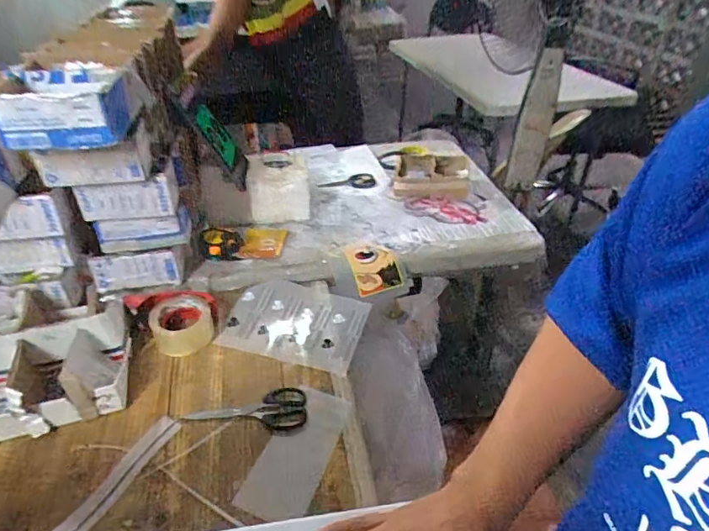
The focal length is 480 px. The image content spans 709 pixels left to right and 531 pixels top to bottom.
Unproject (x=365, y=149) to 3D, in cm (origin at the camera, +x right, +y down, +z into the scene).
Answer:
(3.0, -34.3, 142.3)

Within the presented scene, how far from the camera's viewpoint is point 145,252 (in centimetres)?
86.3

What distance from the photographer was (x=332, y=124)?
2491 millimetres

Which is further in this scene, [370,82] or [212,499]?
[370,82]

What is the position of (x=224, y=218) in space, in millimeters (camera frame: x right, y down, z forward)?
(-292, -105, 1054)

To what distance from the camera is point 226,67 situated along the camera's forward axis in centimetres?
133.0

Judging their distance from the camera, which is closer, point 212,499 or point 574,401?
point 574,401

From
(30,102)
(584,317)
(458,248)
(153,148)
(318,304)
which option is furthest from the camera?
(458,248)

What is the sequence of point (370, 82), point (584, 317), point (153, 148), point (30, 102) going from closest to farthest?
1. point (584, 317)
2. point (30, 102)
3. point (153, 148)
4. point (370, 82)

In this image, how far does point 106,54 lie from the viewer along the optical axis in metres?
0.742

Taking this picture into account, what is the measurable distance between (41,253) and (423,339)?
43.04 inches

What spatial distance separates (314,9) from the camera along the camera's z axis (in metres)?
1.430

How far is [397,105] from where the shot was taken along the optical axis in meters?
2.760

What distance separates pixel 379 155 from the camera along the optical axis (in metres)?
1.396

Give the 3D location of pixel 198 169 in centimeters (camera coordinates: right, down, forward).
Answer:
(-31.3, -19.3, 93.5)

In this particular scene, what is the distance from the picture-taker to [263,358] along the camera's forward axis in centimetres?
79.8

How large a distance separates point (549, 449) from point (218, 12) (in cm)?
173.5

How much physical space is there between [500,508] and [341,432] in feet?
1.045

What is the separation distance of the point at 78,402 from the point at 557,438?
616 mm

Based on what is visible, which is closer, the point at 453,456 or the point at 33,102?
the point at 33,102

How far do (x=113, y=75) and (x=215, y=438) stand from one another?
0.537 metres

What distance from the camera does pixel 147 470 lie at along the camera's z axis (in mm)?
623

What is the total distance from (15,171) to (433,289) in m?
1.128
